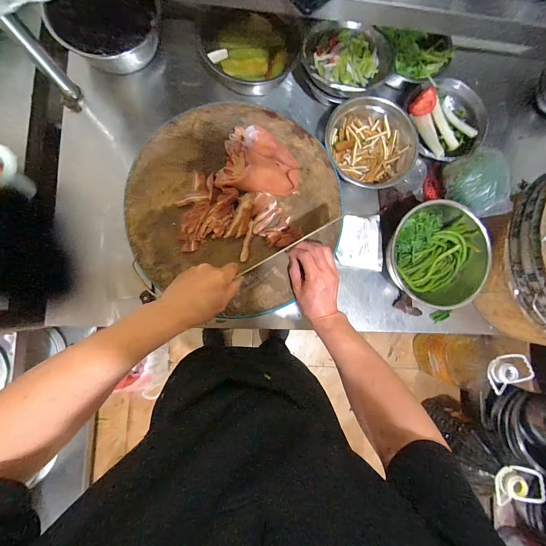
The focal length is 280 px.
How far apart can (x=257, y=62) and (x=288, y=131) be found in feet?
0.919

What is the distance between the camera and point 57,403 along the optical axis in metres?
0.274

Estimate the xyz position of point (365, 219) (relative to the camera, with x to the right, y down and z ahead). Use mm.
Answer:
(222, -128, 664)

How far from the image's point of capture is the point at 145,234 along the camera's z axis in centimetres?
50.5

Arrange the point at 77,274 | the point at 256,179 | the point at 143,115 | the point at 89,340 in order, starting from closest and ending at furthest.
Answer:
1. the point at 89,340
2. the point at 256,179
3. the point at 77,274
4. the point at 143,115

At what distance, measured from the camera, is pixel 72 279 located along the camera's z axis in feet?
2.063

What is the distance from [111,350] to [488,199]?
2.601ft

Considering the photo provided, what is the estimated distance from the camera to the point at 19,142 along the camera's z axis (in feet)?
2.166

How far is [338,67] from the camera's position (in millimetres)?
671

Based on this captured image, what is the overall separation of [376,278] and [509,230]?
0.292 metres

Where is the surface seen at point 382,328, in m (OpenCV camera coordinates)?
(0.275, 0.139, 0.690)

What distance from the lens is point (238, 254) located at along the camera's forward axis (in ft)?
1.743

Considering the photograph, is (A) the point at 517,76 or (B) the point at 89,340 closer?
(B) the point at 89,340

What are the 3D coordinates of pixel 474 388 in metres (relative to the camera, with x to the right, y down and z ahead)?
(0.947, 0.541, 1.296)

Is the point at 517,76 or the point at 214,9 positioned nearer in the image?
the point at 214,9

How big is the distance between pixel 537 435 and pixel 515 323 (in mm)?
971

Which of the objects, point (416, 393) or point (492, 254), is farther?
point (416, 393)

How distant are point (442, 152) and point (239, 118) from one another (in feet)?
1.629

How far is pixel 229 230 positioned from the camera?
506mm

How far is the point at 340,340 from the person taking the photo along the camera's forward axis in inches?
17.47

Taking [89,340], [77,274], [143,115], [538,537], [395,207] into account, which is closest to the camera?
[89,340]

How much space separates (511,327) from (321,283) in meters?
0.531

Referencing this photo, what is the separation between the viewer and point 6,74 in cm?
63.9
